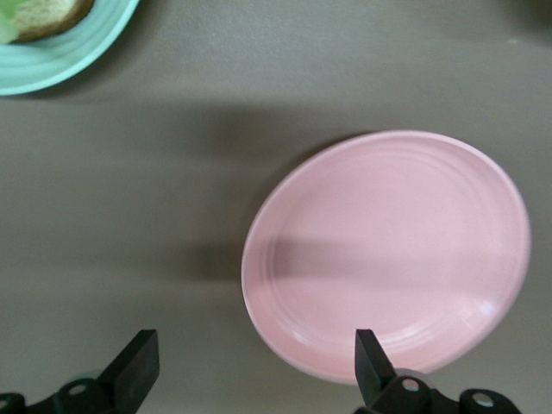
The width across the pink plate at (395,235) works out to 7.8 in.
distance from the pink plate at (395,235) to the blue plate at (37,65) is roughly 9.7 in
